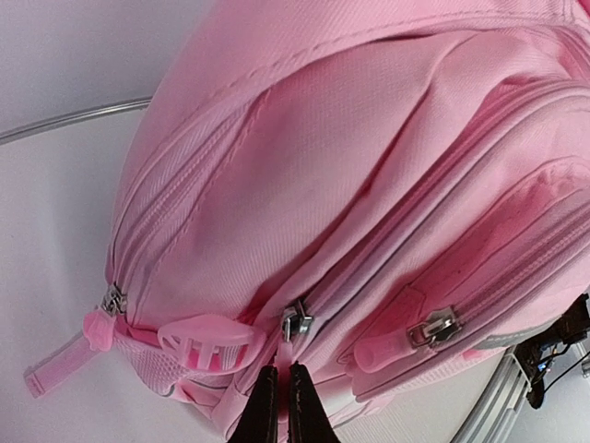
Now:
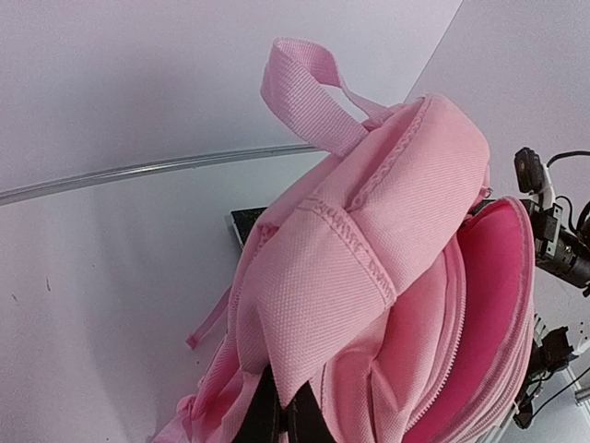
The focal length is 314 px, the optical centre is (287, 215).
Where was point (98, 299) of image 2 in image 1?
[18, 277]
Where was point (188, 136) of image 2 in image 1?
[135, 71]
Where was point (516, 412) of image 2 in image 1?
[529, 389]
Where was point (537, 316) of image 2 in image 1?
hidden
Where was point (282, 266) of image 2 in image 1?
moved
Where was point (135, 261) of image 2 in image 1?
[64, 225]
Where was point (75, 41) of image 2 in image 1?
out of view
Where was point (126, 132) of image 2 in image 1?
[59, 70]
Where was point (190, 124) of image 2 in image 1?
[136, 55]
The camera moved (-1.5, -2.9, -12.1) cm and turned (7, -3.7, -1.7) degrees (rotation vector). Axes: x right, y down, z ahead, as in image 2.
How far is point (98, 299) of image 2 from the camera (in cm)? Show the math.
In image 1: (18, 277)
Lens distortion: too large to triangulate
Estimated depth ≈ 39.9 cm
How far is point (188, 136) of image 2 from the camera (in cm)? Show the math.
In image 1: (135, 71)
Lens distortion: too large to triangulate
Estimated depth ≈ 61.6 cm
